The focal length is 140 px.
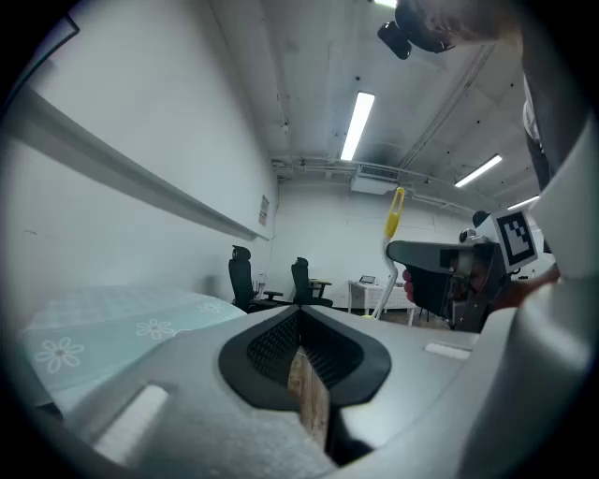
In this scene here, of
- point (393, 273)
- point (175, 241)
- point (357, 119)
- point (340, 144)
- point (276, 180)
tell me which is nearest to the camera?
point (393, 273)

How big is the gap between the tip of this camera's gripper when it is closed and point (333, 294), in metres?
3.325

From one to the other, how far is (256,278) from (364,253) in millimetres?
2532

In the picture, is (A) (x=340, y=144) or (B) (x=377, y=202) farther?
(B) (x=377, y=202)

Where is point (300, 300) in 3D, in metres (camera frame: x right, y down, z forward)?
(0.015, 1.012, 2.128)

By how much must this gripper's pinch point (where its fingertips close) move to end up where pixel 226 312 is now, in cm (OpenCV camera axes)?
(-42.7, 37.3, 58.5)

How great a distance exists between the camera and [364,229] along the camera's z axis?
332.7 centimetres

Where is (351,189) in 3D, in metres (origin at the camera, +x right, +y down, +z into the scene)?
(1.314, -1.222, 3.394)

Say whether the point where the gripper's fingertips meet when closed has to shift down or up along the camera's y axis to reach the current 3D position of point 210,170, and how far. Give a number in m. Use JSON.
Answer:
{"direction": "up", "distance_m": 0.716}

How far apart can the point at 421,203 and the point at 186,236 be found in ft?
17.071

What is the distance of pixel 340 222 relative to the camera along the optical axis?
11.159 feet

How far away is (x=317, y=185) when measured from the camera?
362.3 centimetres

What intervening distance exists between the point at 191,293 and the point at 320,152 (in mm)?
3158

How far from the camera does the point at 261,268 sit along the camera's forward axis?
3019 mm

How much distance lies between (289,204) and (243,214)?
5.752 ft

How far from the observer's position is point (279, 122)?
1.914 m

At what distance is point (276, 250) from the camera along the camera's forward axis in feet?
11.069

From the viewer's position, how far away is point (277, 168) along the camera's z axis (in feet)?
10.530

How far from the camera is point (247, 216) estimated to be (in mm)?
2132

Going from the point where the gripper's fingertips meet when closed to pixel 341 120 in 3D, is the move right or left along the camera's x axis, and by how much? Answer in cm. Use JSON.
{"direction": "right", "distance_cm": 66.6}

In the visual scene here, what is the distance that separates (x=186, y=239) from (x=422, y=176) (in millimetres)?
4827

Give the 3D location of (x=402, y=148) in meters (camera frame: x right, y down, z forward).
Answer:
(2.170, -1.880, 2.299)

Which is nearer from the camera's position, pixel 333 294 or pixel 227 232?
pixel 227 232

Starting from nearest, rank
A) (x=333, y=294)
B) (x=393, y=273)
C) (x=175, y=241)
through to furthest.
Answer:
(x=393, y=273), (x=175, y=241), (x=333, y=294)

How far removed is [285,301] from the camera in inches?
122.89

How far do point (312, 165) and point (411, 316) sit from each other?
12.552ft
